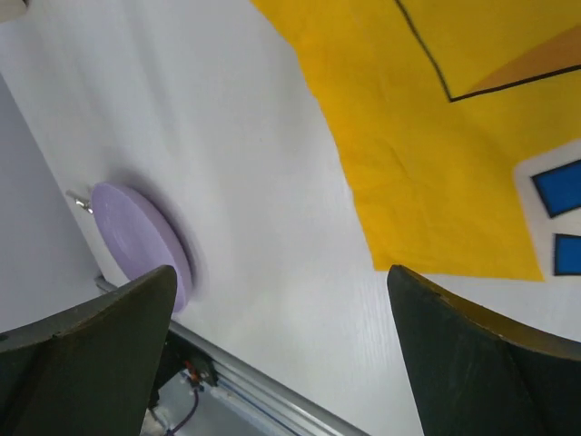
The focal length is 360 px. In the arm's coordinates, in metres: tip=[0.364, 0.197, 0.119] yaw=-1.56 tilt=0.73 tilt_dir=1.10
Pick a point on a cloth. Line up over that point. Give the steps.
Cloth: pixel (455, 137)
Going straight down, the gripper lands at: (385, 187)
Offset right in the image ≈ 0.032 m
Offset up in the image ≈ 0.039 m
Image right, in the arm's axes = (cos(yaw), sin(yaw)) = (cos(-1.56), sin(-1.56)) = (0.011, -1.000)
Image up, in the arm's axes = (-sin(yaw), cos(yaw)) = (1.000, 0.011)
Move = offset right × image right + offset up × image up = 0.032 × (0.011, -1.000) + 0.039 × (1.000, 0.011) = (0.039, -0.032) m
Goal = tip + move = (0.364, 0.197) + (0.039, -0.032) = (0.403, 0.165) m
Distance to move = √(0.039² + (-0.032)²) = 0.050 m
Lined up before the move (within 0.02 m)? 0.050 ≥ 0.02, so no
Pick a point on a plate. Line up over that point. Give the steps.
Plate: pixel (136, 227)
Going straight down, the gripper lands at: (385, 187)
Offset right in the image ≈ -0.351 m
Offset up in the image ≈ -0.176 m
Image right, in the arm's axes = (cos(yaw), sin(yaw)) = (cos(-1.56), sin(-1.56)) = (0.011, -1.000)
Image up, in the arm's axes = (-sin(yaw), cos(yaw)) = (1.000, 0.011)
Move = offset right × image right + offset up × image up = -0.351 × (0.011, -1.000) + (-0.176) × (1.000, 0.011) = (-0.180, 0.349) m
Goal = tip + move = (0.364, 0.197) + (-0.180, 0.349) = (0.184, 0.546) m
Distance to move = √((-0.180)² + 0.349²) = 0.393 m
Lined up before the move (within 0.02 m)? 0.393 ≥ 0.02, so no
